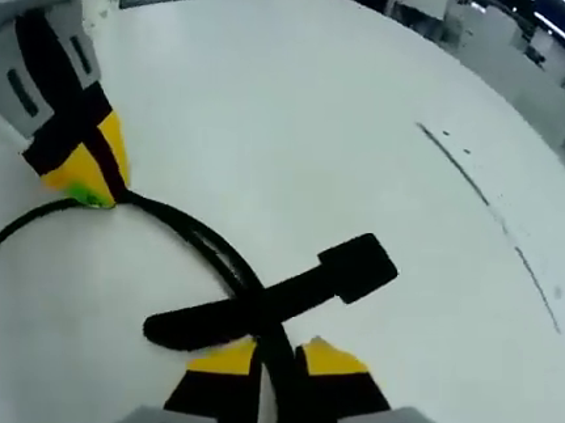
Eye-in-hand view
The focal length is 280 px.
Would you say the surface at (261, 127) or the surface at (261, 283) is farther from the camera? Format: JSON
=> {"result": "surface at (261, 127)"}
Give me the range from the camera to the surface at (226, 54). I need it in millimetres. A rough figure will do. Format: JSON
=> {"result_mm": 298}
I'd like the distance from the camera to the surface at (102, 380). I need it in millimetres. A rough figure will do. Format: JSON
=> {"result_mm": 91}
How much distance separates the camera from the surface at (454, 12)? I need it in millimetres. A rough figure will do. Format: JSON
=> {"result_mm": 1445}
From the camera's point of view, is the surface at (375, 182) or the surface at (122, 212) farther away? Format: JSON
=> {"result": "surface at (375, 182)"}
